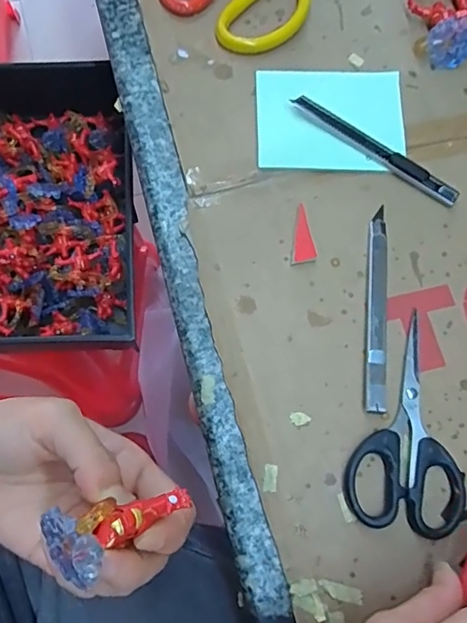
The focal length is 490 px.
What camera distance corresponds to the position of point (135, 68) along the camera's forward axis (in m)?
0.357

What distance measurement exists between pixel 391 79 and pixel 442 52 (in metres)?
0.042

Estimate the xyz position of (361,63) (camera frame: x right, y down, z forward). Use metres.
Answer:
(0.091, -0.179, 0.367)

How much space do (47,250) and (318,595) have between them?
1.381ft

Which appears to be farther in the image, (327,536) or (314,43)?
(314,43)

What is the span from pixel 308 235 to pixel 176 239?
0.281 feet

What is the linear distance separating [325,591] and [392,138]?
28.6 centimetres

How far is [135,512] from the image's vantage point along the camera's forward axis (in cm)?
19.9

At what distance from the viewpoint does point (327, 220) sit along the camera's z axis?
12.91 inches

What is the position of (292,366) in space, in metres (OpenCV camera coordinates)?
(0.035, 0.034, 0.302)

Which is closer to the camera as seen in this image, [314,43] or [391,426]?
[391,426]

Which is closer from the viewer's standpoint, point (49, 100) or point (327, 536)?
point (327, 536)

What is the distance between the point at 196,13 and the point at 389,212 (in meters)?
0.203

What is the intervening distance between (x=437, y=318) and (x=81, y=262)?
1.141 feet

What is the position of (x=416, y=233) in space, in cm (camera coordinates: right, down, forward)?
(12.0, -5.1, 33.4)

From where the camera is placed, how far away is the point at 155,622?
32.4 cm

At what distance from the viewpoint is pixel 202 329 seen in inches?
12.26

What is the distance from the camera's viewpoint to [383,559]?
0.918ft

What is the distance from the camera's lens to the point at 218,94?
34.9 cm

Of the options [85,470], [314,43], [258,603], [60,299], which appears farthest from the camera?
[60,299]

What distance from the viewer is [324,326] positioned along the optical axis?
31.2 centimetres

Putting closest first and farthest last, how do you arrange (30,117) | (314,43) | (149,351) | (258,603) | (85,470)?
(85,470)
(258,603)
(314,43)
(30,117)
(149,351)

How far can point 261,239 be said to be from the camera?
12.71 inches
